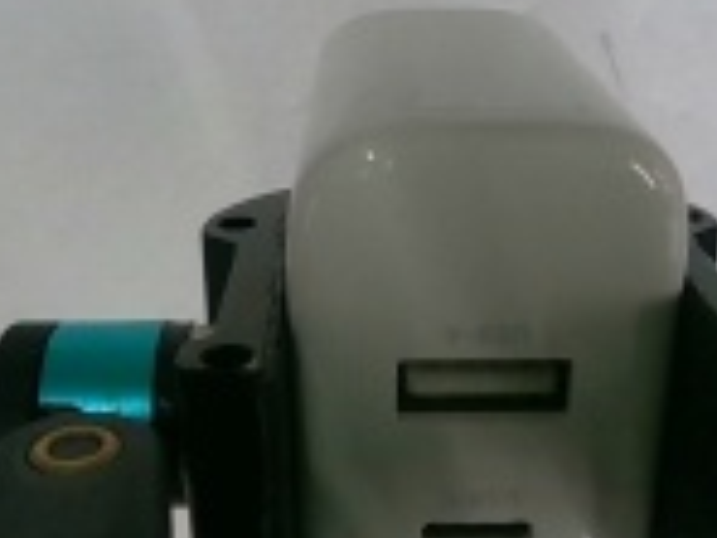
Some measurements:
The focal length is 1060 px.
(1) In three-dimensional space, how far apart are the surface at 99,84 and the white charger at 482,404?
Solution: Around 15.3 cm.
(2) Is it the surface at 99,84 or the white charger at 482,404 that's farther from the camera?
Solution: The surface at 99,84.
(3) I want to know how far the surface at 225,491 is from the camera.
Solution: It's 8.3 cm away.
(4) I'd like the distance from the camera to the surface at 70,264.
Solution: Somewhere near 22.4 cm.
